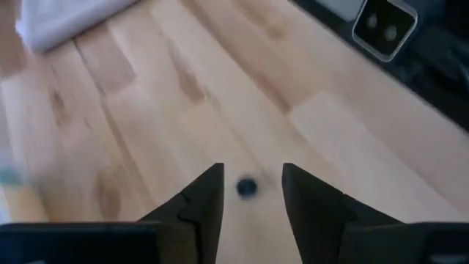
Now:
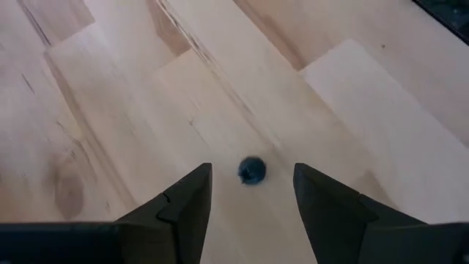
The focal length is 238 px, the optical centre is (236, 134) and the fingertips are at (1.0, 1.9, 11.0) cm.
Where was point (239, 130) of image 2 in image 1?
[238, 158]
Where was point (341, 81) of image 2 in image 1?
[317, 122]
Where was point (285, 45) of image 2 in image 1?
[274, 95]
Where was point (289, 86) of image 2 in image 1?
[277, 126]
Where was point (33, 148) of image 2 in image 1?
[87, 168]
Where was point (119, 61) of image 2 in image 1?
[153, 108]
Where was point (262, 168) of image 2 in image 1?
[254, 187]
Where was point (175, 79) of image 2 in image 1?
[192, 120]
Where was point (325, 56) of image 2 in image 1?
[305, 104]
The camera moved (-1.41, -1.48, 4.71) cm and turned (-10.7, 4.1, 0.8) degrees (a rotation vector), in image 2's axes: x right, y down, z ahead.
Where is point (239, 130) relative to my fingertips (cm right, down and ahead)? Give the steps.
In image 1: (238, 158)
Lens distortion: small
Without the rotation = (238, 158) rotated by (10.7, -4.1, -0.8) degrees = (221, 113)
Shift in x = 221 - 239 = -18 px
Pixels from centre = 221 - 236 = -15 px
Depth = (focal length * move right - pixels from centre * move ahead) / shift = (238 * (-1.41) - (-15) * 4.71) / (-18) = (-335.58 - (-70.65)) / (-18) = -264.93 / (-18) = 14.7 cm
Right of the camera = (x - centre x) * depth / focal length = (239 - 236) * 14.7 / 238 = 0.2 cm
Down from the camera = (y - centre y) * depth / focal length = (130 - 134) * 14.7 / 238 = -0.2 cm
Offset = (right, down, depth) - fingertips = (0.2, -0.2, 14.7) - (1.0, 1.9, 11.0) = (-0.8, -2.1, 3.7) cm
Between the fingers? no
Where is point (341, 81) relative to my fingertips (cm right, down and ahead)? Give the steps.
In image 1: (317, 122)
Lens distortion: small
Without the rotation = (317, 122) rotated by (10.7, -4.1, -0.8) degrees = (300, 76)
Shift in x = 300 - 341 = -41 px
Pixels from centre = 300 - 236 = 64 px
Depth = (focal length * move right - pixels from centre * move ahead) / shift = (238 * (-1.41) - 64 * 4.71) / (-41) = (-335.58 - 301.44) / (-41) = -637.02 / (-41) = 15.5 cm
Right of the camera = (x - centre x) * depth / focal length = (341 - 236) * 15.5 / 238 = 6.8 cm
Down from the camera = (y - centre y) * depth / focal length = (81 - 134) * 15.5 / 238 = -3.5 cm
Offset = (right, down, depth) - fingertips = (6.8, -3.5, 15.5) - (1.0, 1.9, 11.0) = (5.8, -5.4, 4.5) cm
Between the fingers? no
